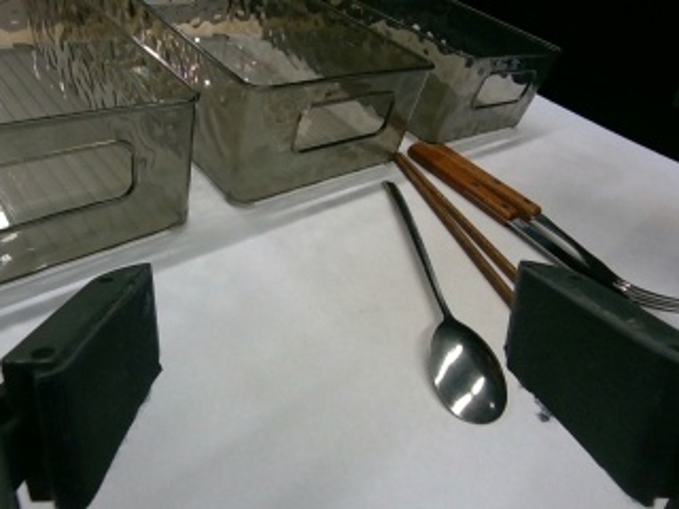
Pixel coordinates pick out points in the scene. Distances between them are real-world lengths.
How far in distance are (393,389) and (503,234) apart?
0.166 meters

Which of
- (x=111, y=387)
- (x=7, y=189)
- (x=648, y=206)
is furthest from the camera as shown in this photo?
(x=648, y=206)

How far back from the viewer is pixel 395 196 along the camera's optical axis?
0.324 metres

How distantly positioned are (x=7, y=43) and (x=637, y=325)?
450 mm

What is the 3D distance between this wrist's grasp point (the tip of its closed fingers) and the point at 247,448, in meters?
0.094

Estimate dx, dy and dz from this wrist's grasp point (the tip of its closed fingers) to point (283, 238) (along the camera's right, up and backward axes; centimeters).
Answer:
(-3.2, 1.7, -15.2)

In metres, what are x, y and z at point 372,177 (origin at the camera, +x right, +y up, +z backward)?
(0.023, 0.057, -0.342)

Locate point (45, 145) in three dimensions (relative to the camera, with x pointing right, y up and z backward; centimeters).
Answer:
(-11.2, 4.2, -16.6)

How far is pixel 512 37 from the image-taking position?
1.514ft

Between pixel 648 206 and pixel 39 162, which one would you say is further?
pixel 648 206

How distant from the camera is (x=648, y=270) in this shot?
34.4 centimetres

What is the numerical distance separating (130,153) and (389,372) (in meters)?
0.155

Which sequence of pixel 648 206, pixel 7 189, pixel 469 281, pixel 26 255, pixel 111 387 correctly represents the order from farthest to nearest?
1. pixel 648 206
2. pixel 469 281
3. pixel 26 255
4. pixel 7 189
5. pixel 111 387

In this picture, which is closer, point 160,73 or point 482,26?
point 160,73

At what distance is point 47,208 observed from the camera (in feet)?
0.602

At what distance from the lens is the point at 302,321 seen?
22.4cm

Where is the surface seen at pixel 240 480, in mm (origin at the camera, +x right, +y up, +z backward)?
(-36, -81, -162)

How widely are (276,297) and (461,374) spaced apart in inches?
3.79

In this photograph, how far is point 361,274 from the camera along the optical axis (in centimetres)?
26.1

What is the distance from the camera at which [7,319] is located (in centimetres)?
18.0

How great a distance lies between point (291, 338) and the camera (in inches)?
8.48

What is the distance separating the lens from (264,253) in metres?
0.252

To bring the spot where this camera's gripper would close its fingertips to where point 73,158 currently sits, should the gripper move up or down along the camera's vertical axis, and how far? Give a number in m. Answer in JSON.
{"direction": "up", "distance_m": 0.047}

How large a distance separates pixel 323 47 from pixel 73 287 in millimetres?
286

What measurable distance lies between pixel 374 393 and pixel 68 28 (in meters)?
0.300

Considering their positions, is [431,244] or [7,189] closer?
[7,189]

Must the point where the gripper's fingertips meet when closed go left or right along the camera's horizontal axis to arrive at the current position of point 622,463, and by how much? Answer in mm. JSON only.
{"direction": "right", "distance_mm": 45}
